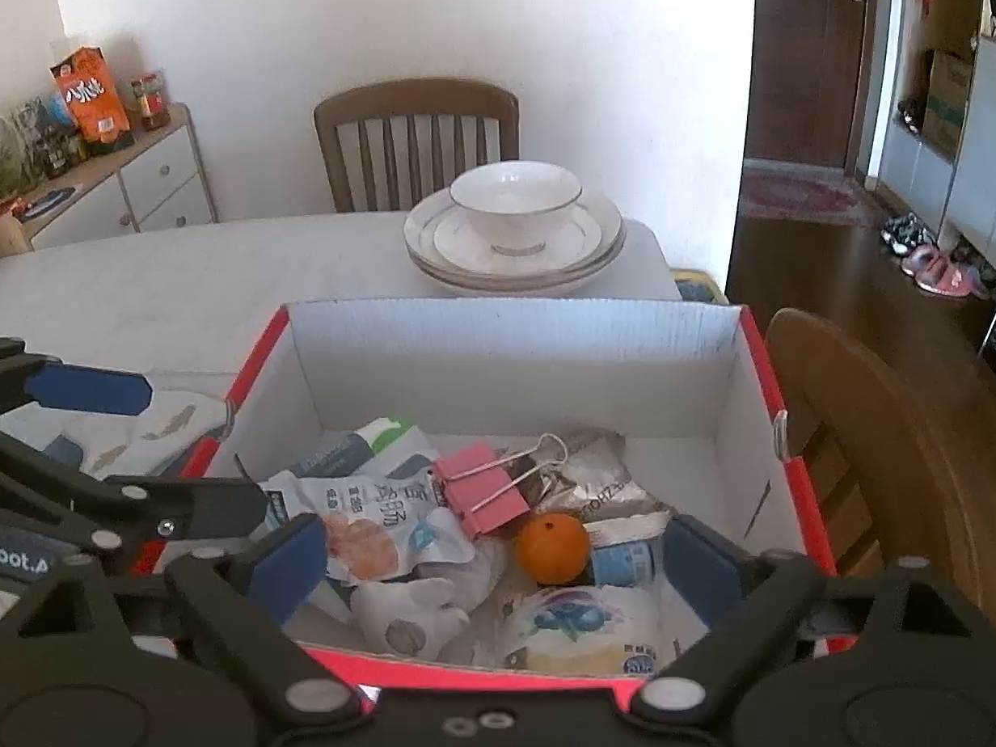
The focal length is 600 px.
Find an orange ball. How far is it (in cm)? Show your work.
Location: (553, 546)
Opposite edges: (515, 549), (589, 549)
Size in the image = 589 − 515 = 74 px
Physical size ≈ 3.6 cm
Distance from the camera = focal length × physical size ÷ size in the image = 600 × 3.6 ÷ 74 = 29.2 cm
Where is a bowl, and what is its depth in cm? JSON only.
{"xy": [517, 203], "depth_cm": 51.7}
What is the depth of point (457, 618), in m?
0.260
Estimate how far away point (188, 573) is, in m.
0.080
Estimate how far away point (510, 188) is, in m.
0.525
